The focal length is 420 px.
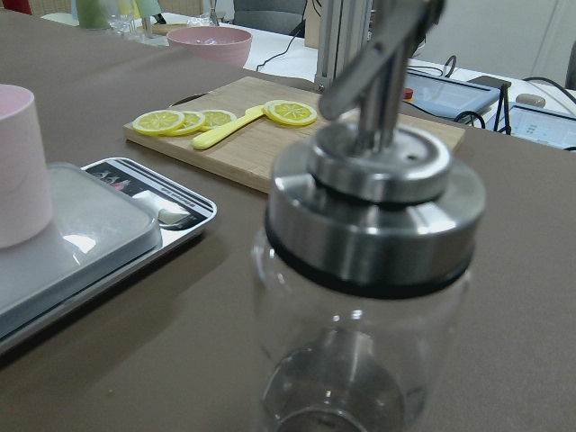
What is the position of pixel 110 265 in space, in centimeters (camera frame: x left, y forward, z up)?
(11.5, 26.8, -3.3)

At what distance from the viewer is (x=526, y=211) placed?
390mm

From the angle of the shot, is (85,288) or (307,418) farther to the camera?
(85,288)

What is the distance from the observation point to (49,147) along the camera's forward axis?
1.514 feet

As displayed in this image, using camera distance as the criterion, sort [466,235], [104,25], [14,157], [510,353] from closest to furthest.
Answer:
[466,235] < [14,157] < [510,353] < [104,25]

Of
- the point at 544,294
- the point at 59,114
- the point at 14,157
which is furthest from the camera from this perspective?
the point at 59,114

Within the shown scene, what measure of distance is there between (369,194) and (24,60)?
844 millimetres

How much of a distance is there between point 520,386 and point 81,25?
1172 millimetres

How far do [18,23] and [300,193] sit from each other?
1166mm

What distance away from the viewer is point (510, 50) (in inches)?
82.57

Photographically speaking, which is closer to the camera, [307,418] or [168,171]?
[307,418]

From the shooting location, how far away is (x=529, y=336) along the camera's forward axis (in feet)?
0.883

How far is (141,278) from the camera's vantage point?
299 mm

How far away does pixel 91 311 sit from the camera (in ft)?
0.890

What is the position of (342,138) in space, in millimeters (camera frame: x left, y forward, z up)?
(-12, 97, 18)

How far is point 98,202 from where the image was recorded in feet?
1.010

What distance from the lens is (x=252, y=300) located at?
0.938 ft

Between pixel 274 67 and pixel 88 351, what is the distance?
0.972 m

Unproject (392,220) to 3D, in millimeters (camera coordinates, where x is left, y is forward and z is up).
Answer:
(-21, 84, -1)

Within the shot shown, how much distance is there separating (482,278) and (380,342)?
9.55 inches

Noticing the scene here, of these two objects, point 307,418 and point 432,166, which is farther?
point 307,418

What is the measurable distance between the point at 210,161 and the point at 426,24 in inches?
13.94

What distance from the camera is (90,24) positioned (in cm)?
102.0
